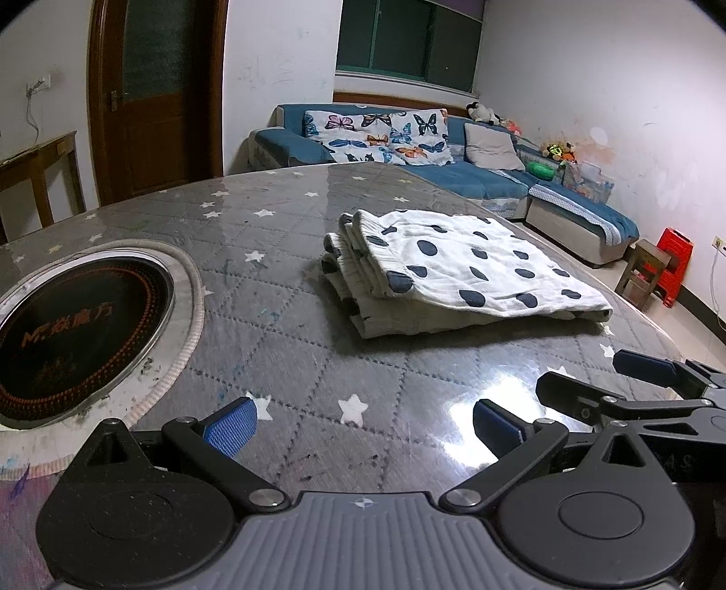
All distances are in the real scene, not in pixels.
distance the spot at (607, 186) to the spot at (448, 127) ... 4.7 feet
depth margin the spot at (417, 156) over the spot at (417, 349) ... 6.2 feet
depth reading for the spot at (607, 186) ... 6.9 feet
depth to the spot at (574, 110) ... 7.1 feet
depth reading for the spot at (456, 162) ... 7.8 feet
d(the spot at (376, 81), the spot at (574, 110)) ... 6.0 feet
